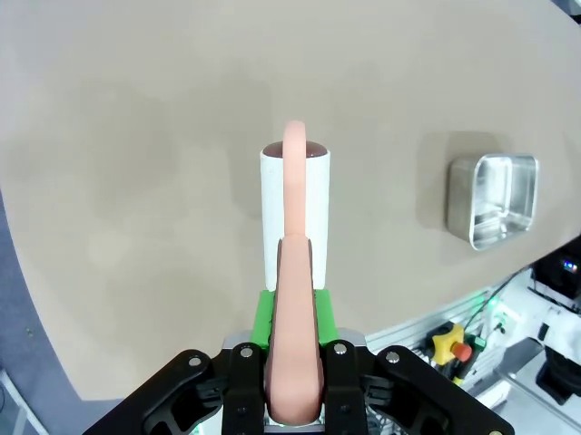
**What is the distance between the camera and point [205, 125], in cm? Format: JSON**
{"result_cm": 29.5}

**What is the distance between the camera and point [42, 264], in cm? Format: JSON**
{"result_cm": 26.7}

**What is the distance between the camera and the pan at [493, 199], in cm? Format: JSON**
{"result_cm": 46.5}

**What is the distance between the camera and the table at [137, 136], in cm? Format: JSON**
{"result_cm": 27.5}

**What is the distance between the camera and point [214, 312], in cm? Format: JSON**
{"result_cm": 34.5}

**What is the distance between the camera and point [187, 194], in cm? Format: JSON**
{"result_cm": 30.5}

